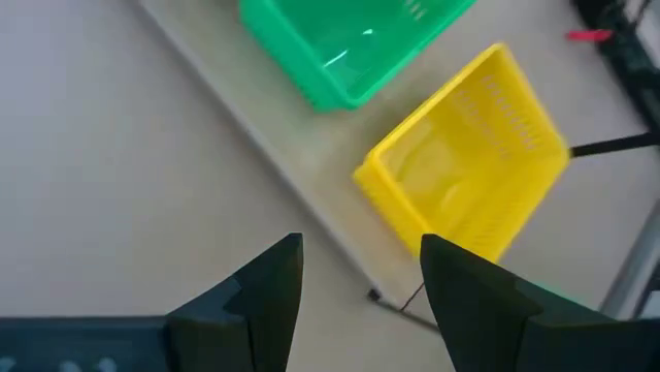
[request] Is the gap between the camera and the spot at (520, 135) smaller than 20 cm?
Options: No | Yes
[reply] No
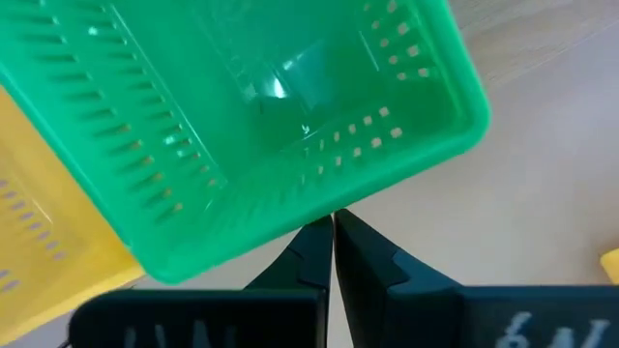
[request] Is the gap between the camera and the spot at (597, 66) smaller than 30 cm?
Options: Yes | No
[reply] Yes
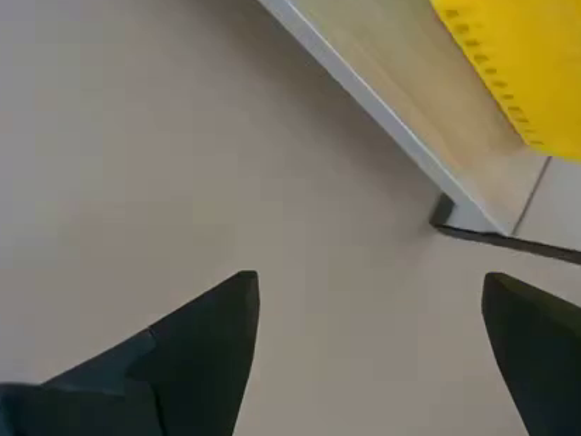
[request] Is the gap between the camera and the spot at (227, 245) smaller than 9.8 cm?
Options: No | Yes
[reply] No
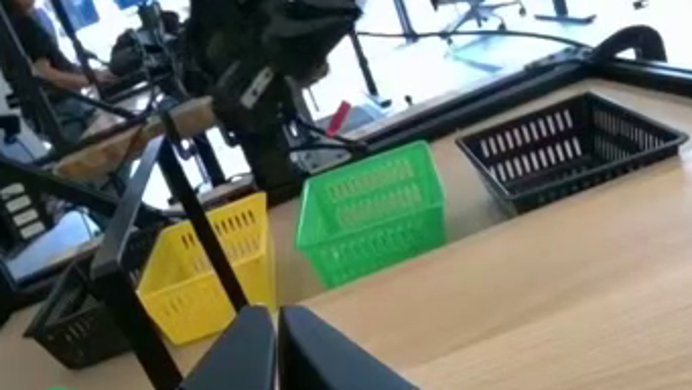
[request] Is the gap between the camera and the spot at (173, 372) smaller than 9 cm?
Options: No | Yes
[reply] No
